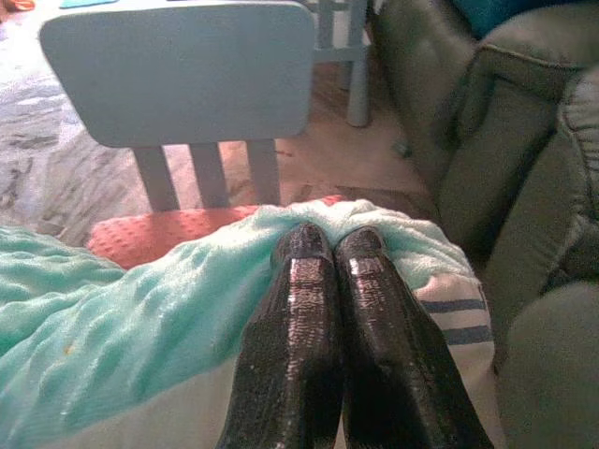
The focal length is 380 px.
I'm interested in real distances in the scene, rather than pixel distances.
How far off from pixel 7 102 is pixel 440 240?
6.583 ft

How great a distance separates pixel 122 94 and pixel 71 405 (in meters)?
0.550

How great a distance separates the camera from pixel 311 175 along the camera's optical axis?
122.9cm

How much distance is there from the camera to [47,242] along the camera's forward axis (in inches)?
9.24

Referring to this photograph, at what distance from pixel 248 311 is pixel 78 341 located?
0.057 metres

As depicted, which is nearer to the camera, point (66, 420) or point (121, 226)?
point (66, 420)

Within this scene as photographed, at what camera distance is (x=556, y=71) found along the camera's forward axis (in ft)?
1.755

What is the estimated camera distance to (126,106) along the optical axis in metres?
0.565

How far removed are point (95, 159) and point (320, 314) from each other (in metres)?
1.472

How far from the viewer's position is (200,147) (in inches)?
24.42

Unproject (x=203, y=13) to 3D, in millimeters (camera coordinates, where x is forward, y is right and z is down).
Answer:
(496, -131, -282)

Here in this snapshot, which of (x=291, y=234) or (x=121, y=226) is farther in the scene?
(x=121, y=226)

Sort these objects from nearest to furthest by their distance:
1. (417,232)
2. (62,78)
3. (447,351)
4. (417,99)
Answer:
(447,351)
(417,232)
(62,78)
(417,99)

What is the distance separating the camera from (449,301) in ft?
0.346

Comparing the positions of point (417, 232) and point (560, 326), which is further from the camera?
point (560, 326)

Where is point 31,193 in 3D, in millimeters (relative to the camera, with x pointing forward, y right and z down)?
(1223, -884, -108)

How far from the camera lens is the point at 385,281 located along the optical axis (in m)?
0.072

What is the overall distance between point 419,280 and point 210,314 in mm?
59

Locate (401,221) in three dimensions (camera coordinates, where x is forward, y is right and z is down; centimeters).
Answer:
(11.9, 3.1, -0.1)

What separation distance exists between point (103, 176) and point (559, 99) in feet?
4.143

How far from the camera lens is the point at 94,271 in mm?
190

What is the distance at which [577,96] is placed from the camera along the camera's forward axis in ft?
1.564

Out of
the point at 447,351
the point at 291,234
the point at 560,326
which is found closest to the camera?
the point at 447,351
